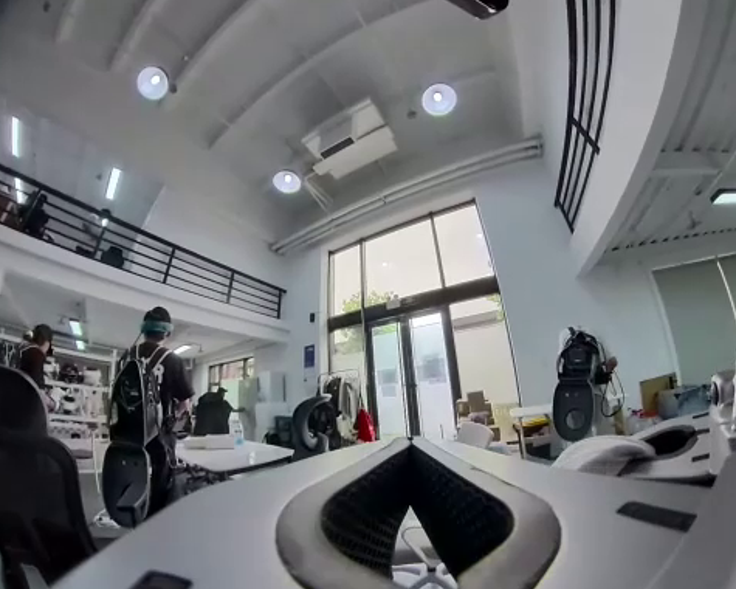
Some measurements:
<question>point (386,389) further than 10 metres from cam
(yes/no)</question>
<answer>No</answer>
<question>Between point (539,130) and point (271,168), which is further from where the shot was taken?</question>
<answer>point (271,168)</answer>
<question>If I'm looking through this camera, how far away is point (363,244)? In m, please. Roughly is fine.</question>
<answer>5.5</answer>
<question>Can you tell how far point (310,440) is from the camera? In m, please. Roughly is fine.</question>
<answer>0.6</answer>
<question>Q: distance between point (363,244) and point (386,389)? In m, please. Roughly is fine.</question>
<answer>3.3</answer>
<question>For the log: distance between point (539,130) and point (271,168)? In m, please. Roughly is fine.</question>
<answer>5.6</answer>
